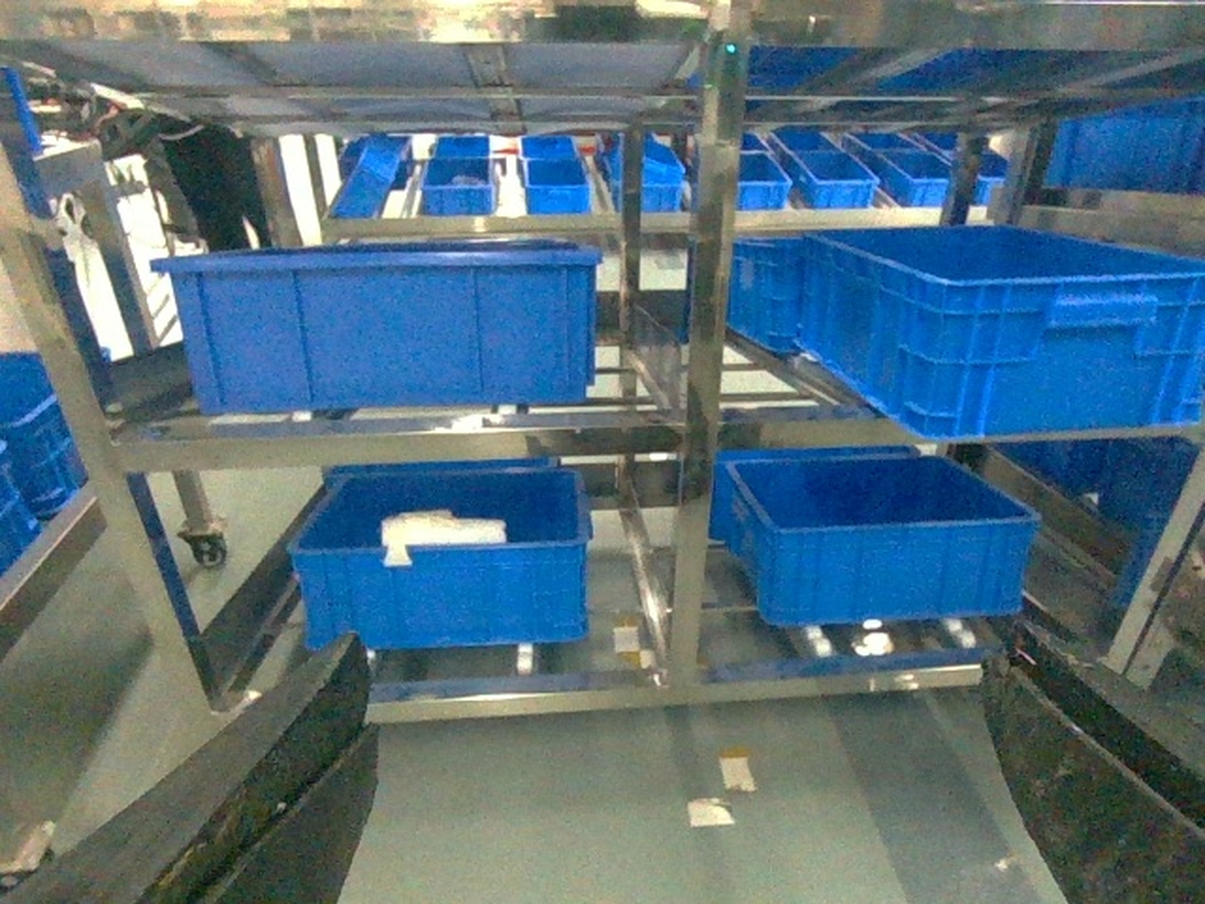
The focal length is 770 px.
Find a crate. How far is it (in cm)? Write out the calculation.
Location: (516, 592)
Edges: (295, 565), (584, 553)
Apparent size = √((584 - 295)² + (565 - 553)²) = 289 px
Real size ≈ 40.2 cm
Distance from the camera = focal length × real size / apparent size = 770 × 40.2 / 289 = 107.1 cm
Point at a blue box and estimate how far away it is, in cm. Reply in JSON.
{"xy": [968, 330], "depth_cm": 72.3}
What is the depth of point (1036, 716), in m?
0.09
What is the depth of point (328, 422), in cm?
84.5
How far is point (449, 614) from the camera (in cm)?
110.3
